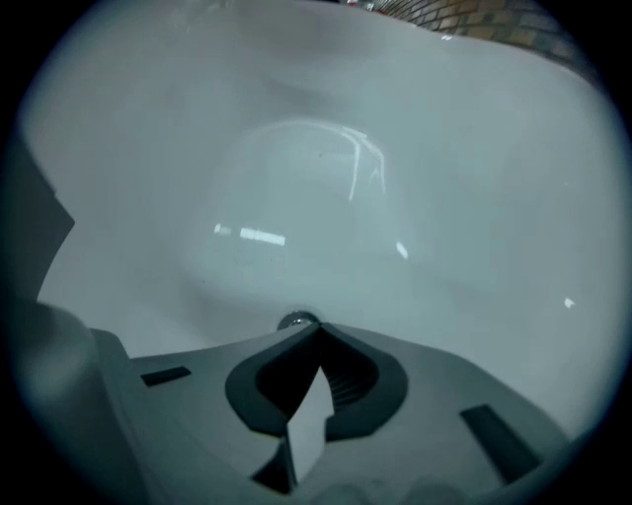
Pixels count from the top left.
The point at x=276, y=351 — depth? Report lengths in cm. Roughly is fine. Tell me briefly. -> Roughly 7 centimetres from the viewpoint.
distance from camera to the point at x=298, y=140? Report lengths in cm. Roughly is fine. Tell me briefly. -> 22 centimetres or so.
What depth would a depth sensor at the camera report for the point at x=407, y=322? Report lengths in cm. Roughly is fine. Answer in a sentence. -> The camera is 21 centimetres from the point at x=407, y=322.
